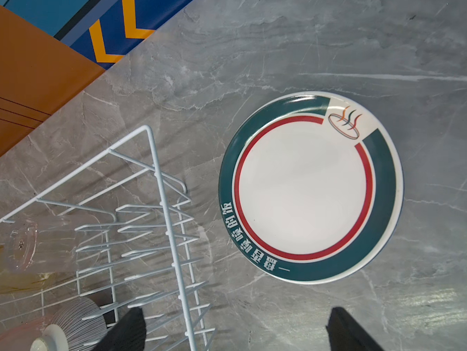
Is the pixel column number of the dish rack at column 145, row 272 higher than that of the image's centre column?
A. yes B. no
B
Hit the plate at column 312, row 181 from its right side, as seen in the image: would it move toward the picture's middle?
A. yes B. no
A
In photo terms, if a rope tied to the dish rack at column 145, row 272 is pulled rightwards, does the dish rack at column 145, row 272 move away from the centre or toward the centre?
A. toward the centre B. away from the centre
A
